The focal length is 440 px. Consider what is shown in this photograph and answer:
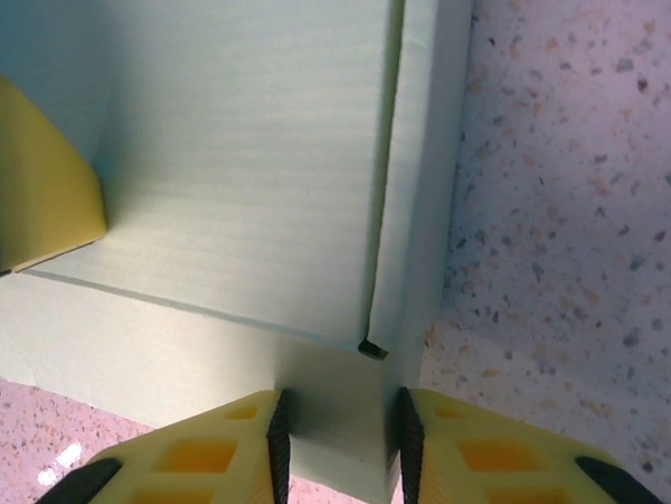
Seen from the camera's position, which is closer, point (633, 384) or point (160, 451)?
point (160, 451)

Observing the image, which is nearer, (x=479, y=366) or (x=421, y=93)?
(x=421, y=93)

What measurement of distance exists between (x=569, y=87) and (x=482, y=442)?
78mm

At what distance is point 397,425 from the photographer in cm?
9.3

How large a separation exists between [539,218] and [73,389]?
0.137 meters

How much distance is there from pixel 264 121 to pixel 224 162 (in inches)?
0.49

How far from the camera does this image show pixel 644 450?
93 mm

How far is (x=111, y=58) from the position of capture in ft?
0.335

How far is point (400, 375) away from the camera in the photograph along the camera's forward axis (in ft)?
0.288

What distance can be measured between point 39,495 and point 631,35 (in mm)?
264

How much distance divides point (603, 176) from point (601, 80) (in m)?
0.021

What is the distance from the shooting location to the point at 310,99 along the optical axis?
3.19 inches

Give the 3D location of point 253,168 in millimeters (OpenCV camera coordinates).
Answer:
(-16, -17, 87)

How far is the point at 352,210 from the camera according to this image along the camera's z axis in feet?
0.259

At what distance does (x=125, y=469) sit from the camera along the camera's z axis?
0.060m

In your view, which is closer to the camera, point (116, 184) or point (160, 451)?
point (160, 451)

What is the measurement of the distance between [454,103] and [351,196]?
0.036m

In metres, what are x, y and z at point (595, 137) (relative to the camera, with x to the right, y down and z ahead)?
(0.057, -0.025, 0.095)

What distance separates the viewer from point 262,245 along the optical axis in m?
0.087

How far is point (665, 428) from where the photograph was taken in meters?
0.091

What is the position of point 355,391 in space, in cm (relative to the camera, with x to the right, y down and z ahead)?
(0.4, 2.7, 8.5)
